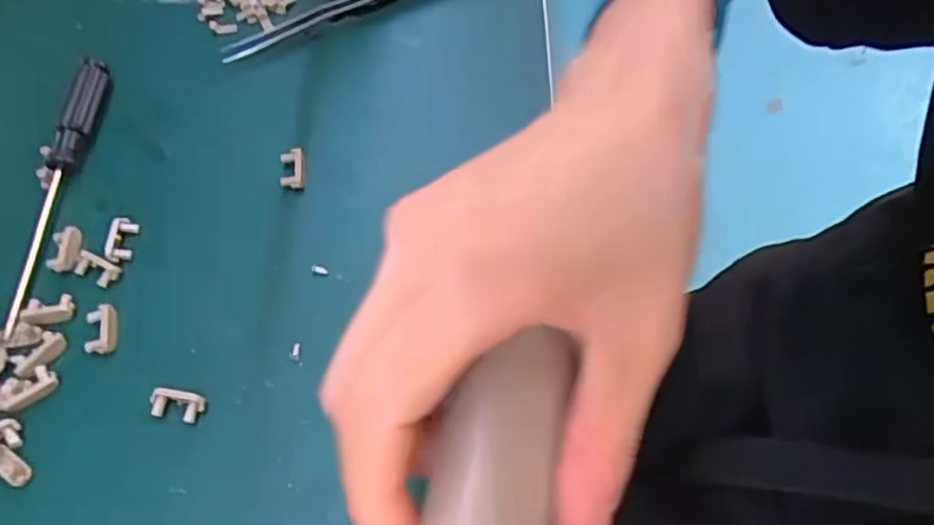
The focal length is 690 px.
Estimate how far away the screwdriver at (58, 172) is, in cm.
28.7
